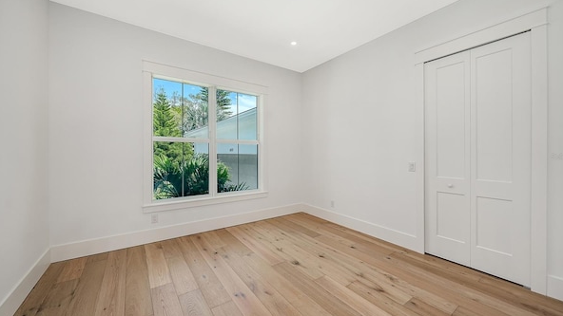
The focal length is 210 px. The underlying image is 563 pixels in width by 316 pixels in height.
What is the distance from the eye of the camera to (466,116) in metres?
2.23

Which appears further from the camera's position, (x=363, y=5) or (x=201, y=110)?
(x=201, y=110)

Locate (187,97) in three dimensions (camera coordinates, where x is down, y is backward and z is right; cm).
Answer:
(-93, -318, -143)

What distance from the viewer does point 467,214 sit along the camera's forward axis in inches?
88.5

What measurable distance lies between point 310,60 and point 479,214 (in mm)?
3109

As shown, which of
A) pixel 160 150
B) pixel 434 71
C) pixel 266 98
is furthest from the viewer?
pixel 266 98

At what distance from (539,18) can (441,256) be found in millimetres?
2376

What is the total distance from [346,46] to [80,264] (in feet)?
14.1

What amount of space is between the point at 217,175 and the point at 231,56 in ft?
6.36

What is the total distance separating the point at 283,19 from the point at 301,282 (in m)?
2.88

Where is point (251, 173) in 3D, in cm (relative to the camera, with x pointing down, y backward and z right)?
(27, -382, -55)

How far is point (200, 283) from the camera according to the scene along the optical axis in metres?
1.91

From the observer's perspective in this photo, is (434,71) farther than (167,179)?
No

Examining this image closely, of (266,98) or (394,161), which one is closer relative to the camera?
(394,161)

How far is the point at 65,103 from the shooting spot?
7.41 feet

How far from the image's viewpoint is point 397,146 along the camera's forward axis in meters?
2.79

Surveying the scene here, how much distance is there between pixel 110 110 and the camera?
8.18 feet

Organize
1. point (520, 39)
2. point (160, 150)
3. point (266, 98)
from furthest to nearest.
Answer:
point (266, 98) > point (160, 150) > point (520, 39)

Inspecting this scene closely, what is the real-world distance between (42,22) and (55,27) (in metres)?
0.20

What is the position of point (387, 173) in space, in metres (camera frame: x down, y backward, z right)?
(0.20, -2.89, 1.43)

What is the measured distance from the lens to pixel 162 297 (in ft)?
5.62

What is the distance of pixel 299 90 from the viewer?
13.9ft

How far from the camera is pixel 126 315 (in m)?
1.52
